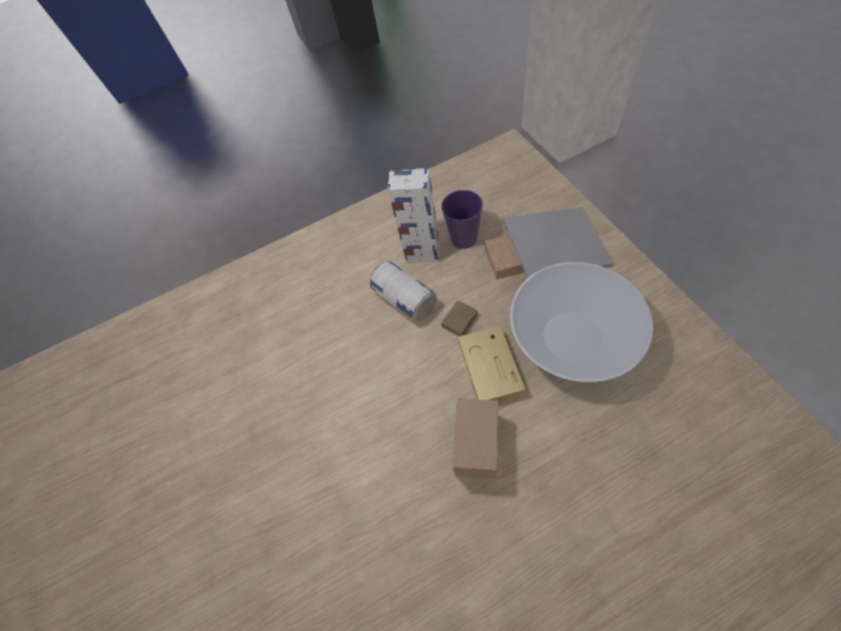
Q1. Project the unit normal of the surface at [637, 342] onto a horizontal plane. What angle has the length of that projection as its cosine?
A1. approximately 35°

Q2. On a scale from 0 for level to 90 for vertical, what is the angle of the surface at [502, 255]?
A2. approximately 0°

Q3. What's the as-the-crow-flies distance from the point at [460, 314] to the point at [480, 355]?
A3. approximately 9.4cm

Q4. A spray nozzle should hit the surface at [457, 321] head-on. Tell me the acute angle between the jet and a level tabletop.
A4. approximately 89°

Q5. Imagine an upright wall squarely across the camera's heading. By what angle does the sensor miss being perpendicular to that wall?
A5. approximately 30°

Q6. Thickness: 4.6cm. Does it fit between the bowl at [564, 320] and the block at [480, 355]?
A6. no

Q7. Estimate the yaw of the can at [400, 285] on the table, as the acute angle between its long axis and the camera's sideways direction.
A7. approximately 43°

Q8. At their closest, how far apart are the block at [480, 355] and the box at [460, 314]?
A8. approximately 1.0cm

